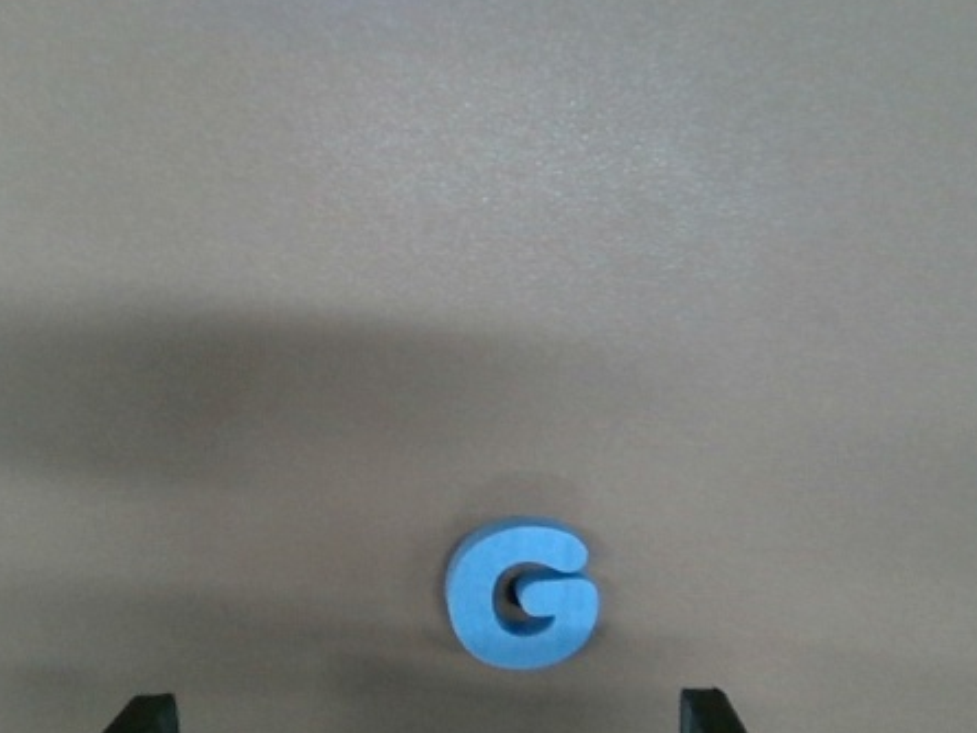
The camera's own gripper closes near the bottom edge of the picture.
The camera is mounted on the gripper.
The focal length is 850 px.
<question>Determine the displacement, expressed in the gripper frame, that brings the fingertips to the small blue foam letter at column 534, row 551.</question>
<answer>Travel 2.0 centimetres to the right, 2.7 centimetres up and 1.3 centimetres forward.</answer>
